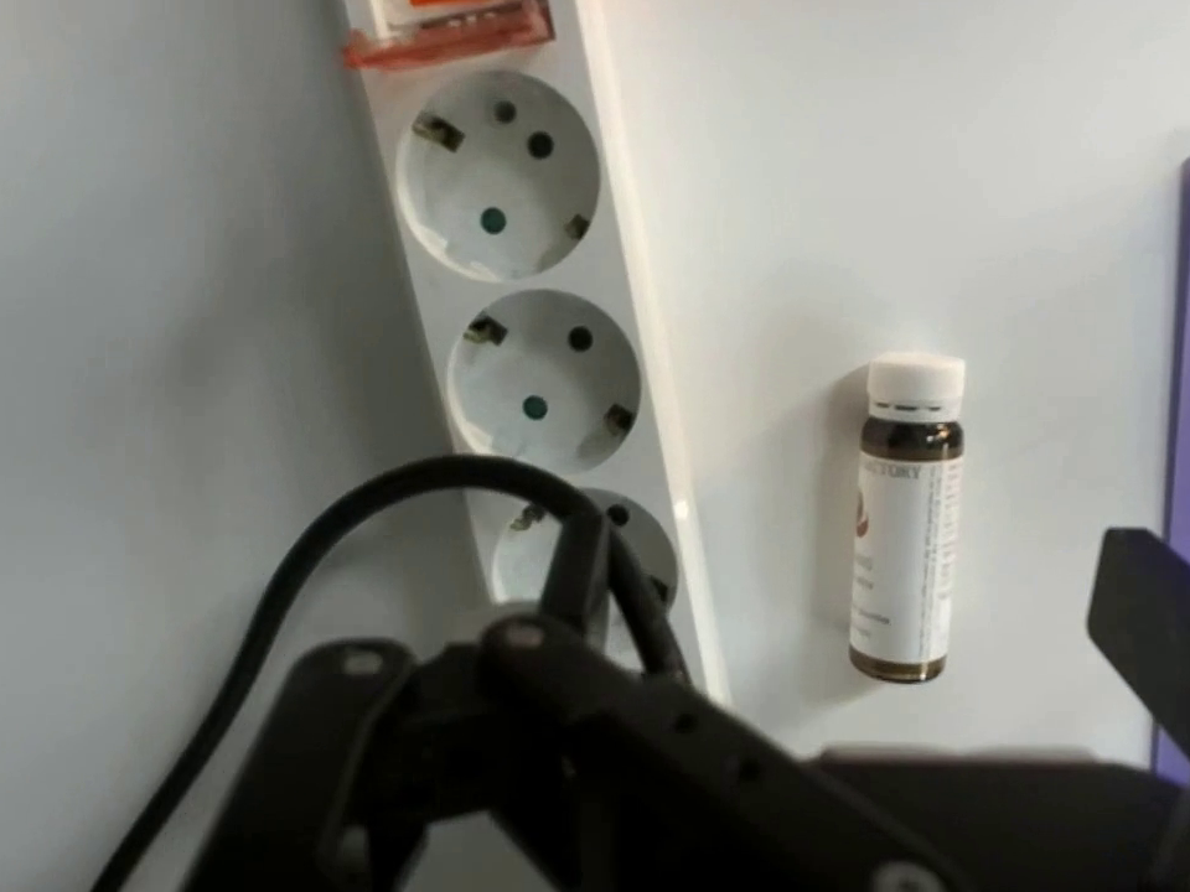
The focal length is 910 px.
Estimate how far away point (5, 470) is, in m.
0.24
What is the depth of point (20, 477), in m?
0.24
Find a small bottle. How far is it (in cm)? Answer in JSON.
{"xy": [906, 545], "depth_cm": 21.4}
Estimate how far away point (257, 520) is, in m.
0.24
